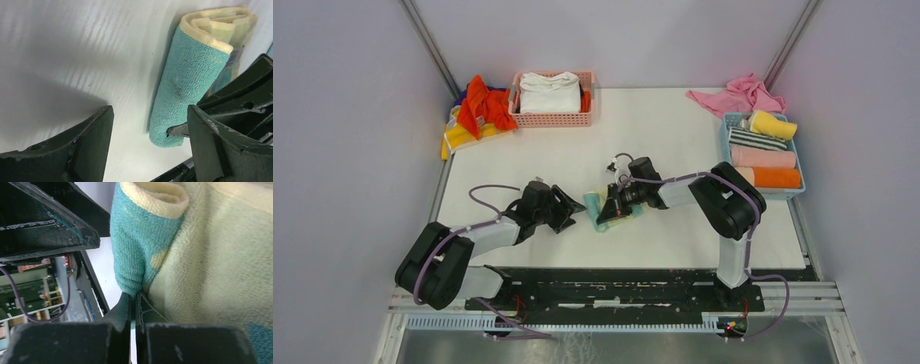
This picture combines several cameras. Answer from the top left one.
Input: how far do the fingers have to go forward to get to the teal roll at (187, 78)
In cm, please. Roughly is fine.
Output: 2 cm
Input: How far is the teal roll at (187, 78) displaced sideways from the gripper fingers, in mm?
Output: Right: 31 mm
